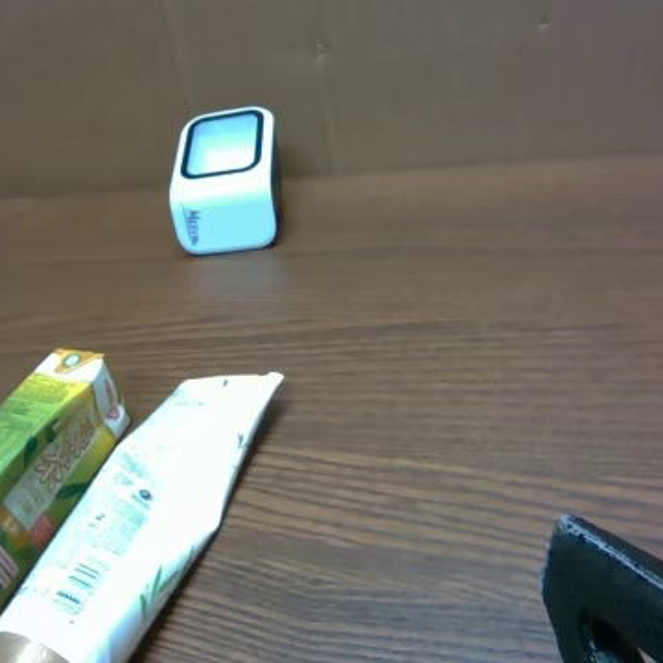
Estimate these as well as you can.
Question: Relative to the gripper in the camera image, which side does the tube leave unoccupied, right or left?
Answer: right

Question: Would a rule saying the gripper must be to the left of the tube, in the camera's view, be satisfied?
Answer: no

